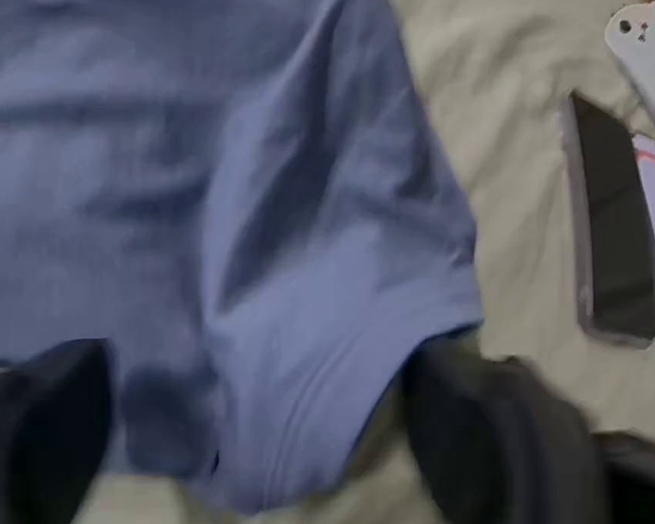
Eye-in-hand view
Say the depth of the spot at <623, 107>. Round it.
roughly 0.30 m

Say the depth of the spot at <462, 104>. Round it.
roughly 0.22 m

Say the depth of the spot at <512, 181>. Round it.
roughly 0.22 m

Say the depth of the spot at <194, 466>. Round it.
roughly 0.13 m

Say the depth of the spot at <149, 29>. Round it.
roughly 0.19 m

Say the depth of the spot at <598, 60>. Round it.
roughly 0.31 m

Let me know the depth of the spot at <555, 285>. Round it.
roughly 0.22 m

